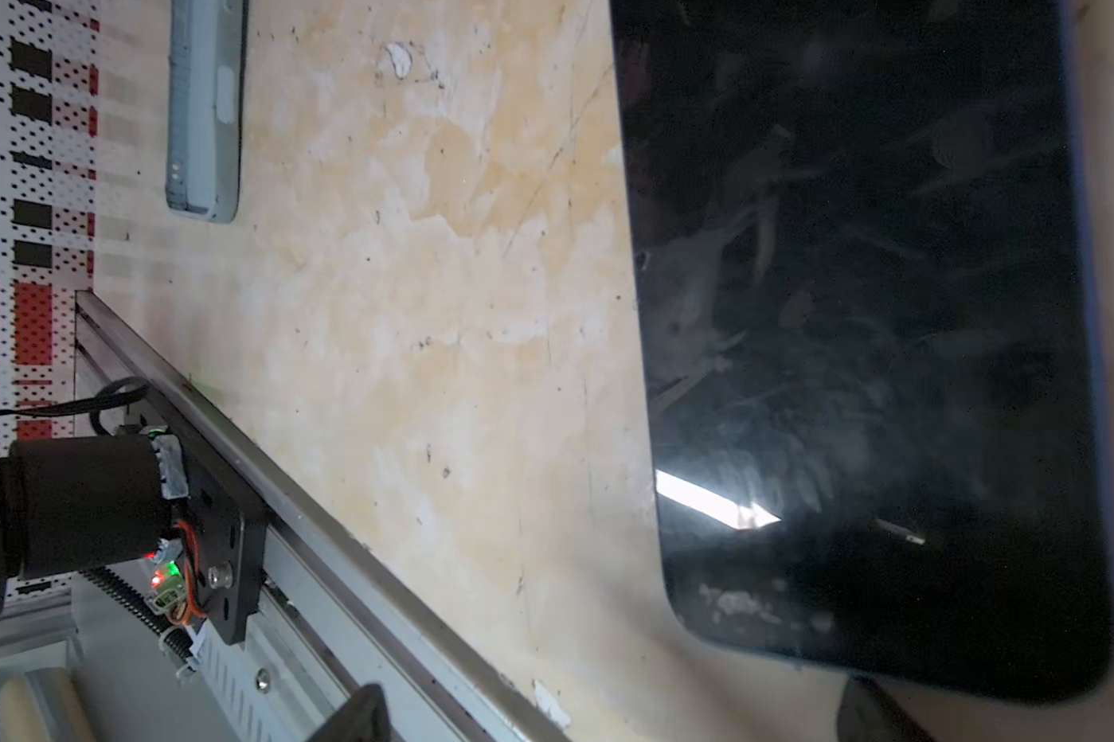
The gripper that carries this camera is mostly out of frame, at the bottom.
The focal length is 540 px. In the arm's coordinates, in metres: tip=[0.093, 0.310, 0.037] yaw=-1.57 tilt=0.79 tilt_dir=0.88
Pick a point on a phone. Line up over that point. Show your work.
Phone: pixel (869, 277)
Where the gripper would land: (685, 659)
Error right in the picture ≈ 0.039 m
Error up in the picture ≈ 0.071 m
Picture right, in the arm's axes = (cos(yaw), sin(yaw)) = (cos(-1.57), sin(-1.57)) = (0.001, -1.000)
Picture up, in the arm's axes = (-sin(yaw), cos(yaw)) = (1.000, 0.001)
Move = error right * picture right + error up * picture up = 0.039 * (0.001, -1.000) + 0.071 * (1.000, 0.001) = (0.071, -0.039) m
Target = tip + move = (0.093, 0.310) + (0.071, -0.039) = (0.164, 0.271) m
Length of the move = sqrt(0.071^2 + (-0.039)^2) = 0.081 m
Already lined up (within 0.02 m)? 0.081 >= 0.02, so no
